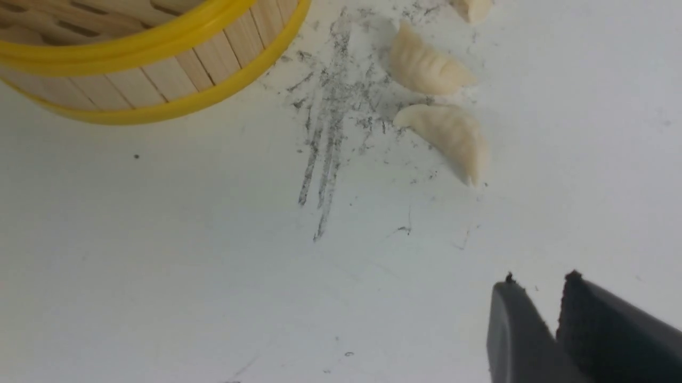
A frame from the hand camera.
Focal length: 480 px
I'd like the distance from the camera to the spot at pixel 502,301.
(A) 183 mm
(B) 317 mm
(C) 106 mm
C
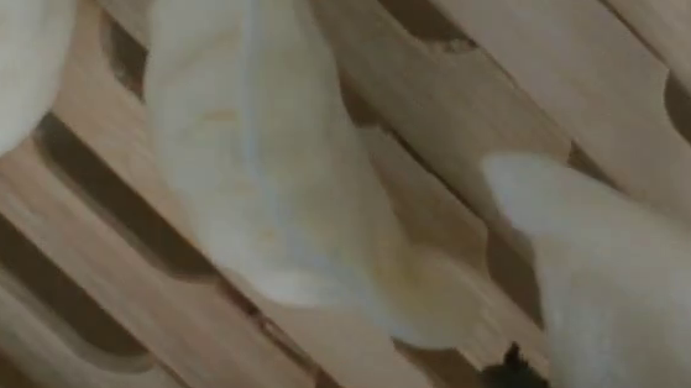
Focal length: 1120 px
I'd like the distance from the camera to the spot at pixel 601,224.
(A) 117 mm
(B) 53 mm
A
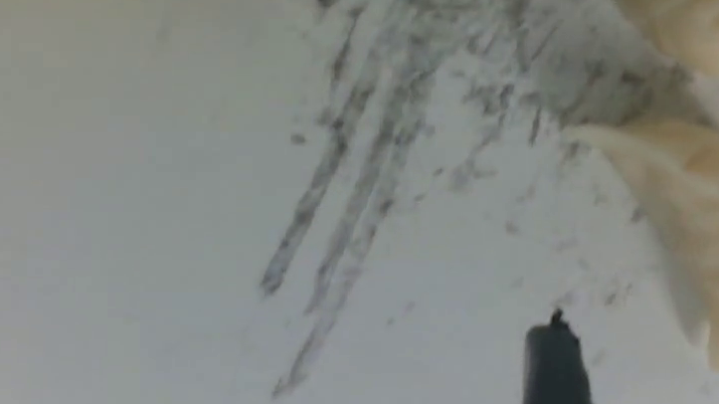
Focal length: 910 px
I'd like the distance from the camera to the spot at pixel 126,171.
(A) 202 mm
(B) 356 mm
A
